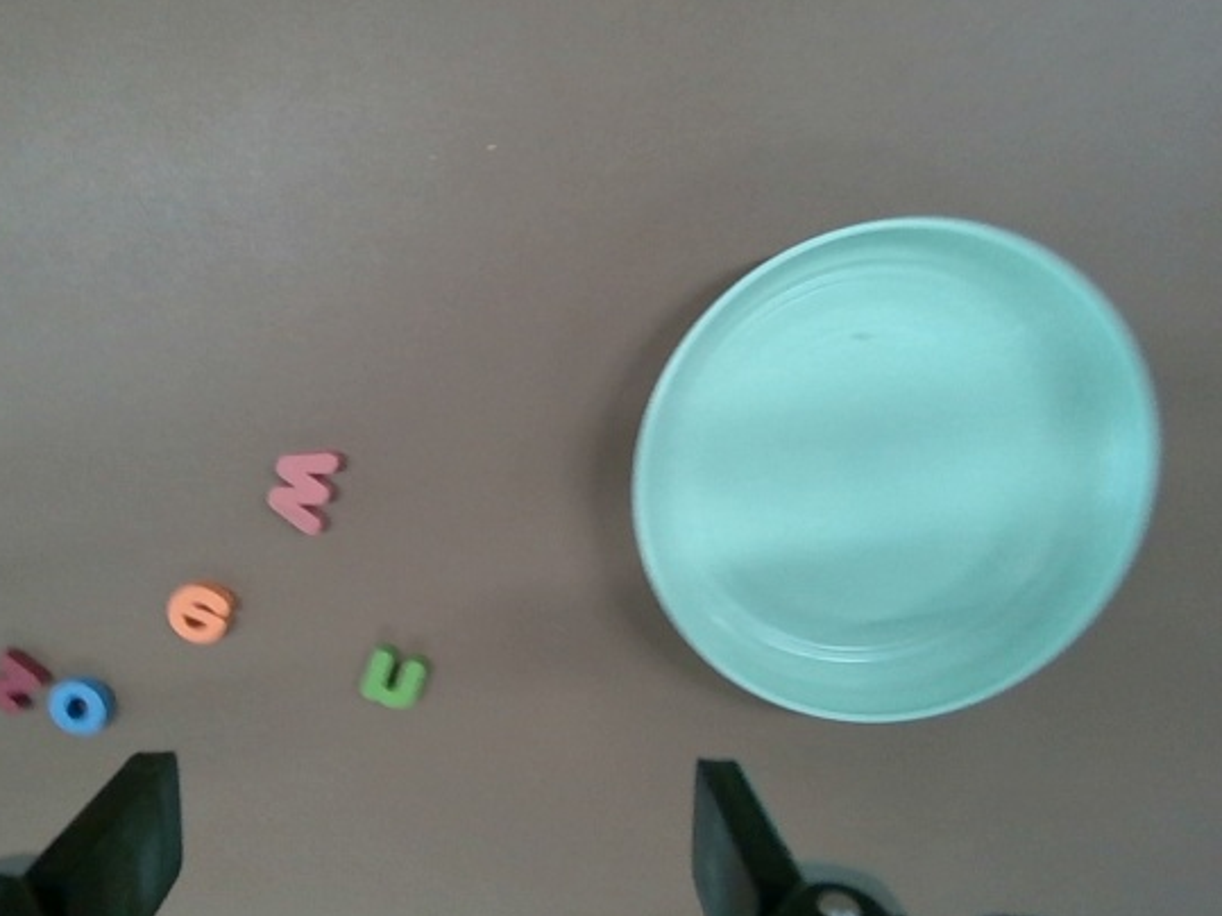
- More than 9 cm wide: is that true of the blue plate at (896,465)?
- Yes.
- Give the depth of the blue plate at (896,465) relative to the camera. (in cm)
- 35.5 cm.
